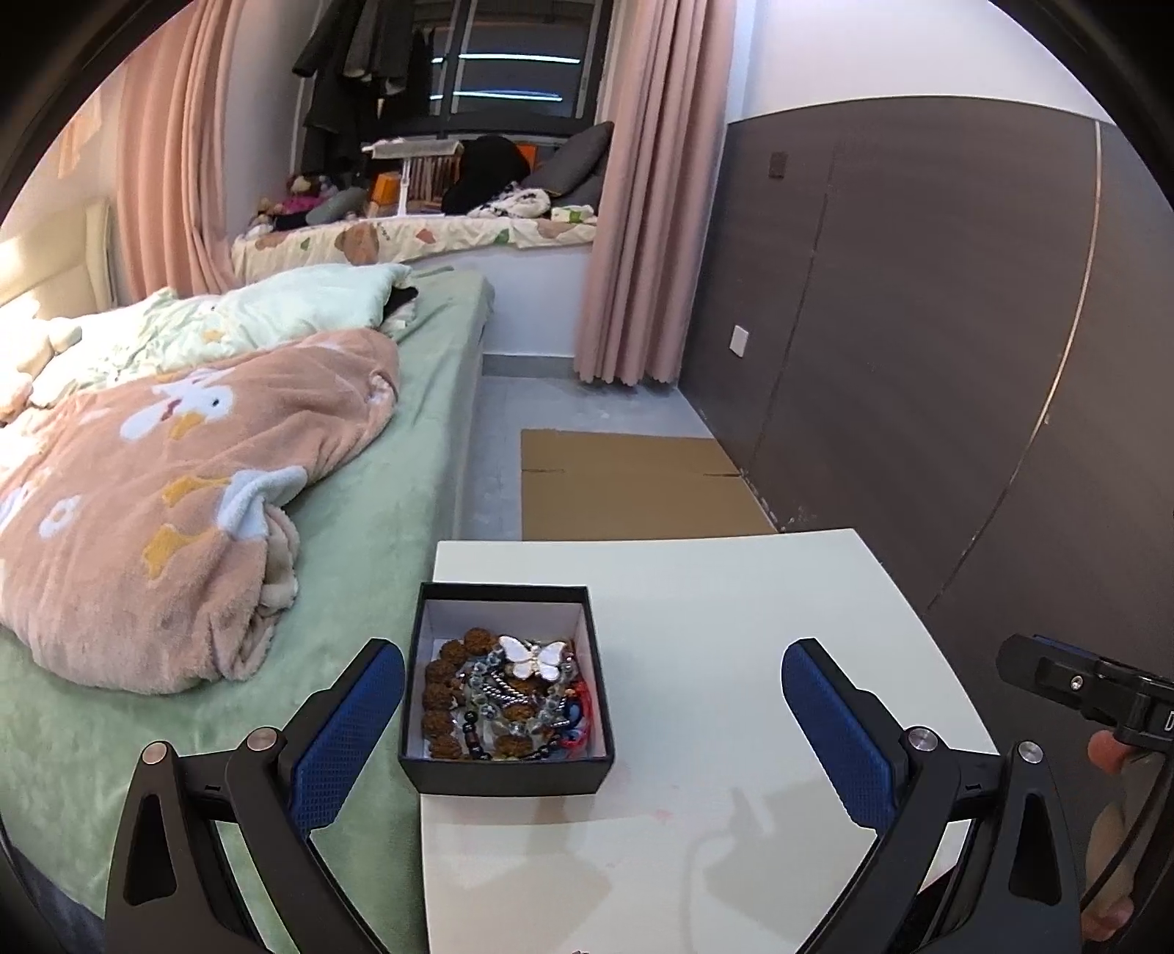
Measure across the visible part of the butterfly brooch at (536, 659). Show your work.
True size ~ 3.1 cm
Endpoints: (506, 656), (559, 662)
Apparent size = sqrt((559 - 506)**2 + (662 - 656)**2) = 53 px
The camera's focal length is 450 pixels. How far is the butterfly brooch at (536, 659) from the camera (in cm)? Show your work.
Depth = focal length * true size / apparent size = 450 * 3.1 / 53 = 26.3 cm
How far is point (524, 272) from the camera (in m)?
1.52
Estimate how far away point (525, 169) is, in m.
1.70
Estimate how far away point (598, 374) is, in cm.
168.6
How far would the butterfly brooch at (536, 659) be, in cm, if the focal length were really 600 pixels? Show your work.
Depth = focal length * true size / apparent size = 600 * 3.1 / 53 = 35.1 cm
